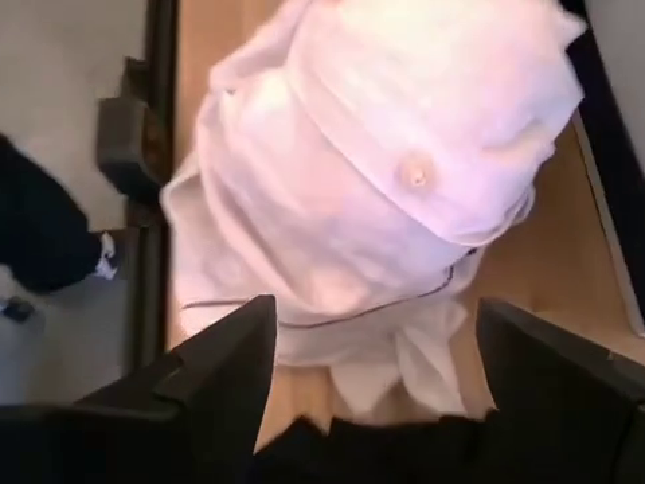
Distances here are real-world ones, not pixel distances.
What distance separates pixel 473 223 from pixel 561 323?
0.547 feet

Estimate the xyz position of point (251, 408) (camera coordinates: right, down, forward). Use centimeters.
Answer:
(-1.3, 3.2, 8.4)

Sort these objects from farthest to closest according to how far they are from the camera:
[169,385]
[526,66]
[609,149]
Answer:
[609,149] > [526,66] > [169,385]

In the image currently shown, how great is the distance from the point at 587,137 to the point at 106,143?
0.335 meters

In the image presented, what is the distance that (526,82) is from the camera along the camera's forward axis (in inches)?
6.28

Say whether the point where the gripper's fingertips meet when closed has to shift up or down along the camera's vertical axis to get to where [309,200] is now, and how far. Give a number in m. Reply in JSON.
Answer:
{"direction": "up", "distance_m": 0.036}

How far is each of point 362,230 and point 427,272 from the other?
0.035m

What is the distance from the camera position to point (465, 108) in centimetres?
16.0

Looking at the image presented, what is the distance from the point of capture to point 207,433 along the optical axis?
0.063 meters

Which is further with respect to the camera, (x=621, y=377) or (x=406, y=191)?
(x=406, y=191)

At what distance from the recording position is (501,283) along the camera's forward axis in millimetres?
295

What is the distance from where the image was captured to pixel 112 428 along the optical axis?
40mm

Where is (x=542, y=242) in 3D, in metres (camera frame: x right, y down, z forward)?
(0.159, 0.000, 0.307)

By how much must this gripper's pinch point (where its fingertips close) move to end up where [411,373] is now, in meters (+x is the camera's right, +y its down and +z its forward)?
(0.039, 0.061, 0.155)

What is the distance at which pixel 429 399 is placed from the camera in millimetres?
260

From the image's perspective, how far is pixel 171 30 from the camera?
0.362 meters

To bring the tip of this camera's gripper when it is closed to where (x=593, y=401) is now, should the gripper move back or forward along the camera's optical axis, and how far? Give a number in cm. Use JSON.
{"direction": "back", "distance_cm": 4.4}

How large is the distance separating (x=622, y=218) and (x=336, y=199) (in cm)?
22.3

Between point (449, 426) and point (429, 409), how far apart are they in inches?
2.57

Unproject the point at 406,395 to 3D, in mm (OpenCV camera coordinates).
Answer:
(52, 95, 266)

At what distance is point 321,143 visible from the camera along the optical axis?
17.5 centimetres

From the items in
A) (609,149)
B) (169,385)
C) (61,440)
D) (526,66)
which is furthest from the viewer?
(609,149)

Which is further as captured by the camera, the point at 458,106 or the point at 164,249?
the point at 164,249

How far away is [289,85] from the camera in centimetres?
18.0

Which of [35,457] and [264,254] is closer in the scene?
[35,457]

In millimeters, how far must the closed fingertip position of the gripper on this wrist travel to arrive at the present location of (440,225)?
72

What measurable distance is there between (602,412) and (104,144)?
0.890 feet
